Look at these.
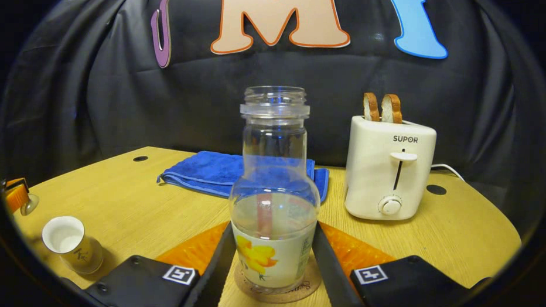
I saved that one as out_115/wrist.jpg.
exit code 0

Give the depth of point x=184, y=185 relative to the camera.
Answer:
Maybe 332 mm.
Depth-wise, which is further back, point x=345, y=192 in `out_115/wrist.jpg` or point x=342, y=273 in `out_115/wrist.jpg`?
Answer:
point x=345, y=192 in `out_115/wrist.jpg`
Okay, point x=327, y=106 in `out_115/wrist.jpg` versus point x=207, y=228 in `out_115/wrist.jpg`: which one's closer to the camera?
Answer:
That would be point x=207, y=228 in `out_115/wrist.jpg`.
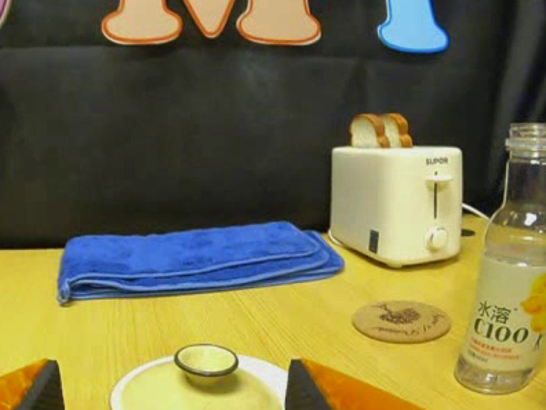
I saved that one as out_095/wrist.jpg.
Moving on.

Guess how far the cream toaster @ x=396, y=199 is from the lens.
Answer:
Looks like 514 mm.
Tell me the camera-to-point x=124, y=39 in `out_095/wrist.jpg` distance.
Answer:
The camera is 556 mm from point x=124, y=39 in `out_095/wrist.jpg`.
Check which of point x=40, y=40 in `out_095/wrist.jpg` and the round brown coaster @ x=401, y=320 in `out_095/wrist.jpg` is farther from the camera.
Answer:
The more distant is point x=40, y=40 in `out_095/wrist.jpg`.
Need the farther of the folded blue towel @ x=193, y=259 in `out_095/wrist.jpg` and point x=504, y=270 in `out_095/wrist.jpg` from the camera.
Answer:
The folded blue towel @ x=193, y=259 in `out_095/wrist.jpg`, by depth.
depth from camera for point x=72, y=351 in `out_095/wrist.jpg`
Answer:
Approximately 304 mm.
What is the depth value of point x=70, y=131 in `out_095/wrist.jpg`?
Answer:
It's 569 mm away.
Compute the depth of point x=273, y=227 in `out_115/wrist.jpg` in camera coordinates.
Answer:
Maybe 89 mm.
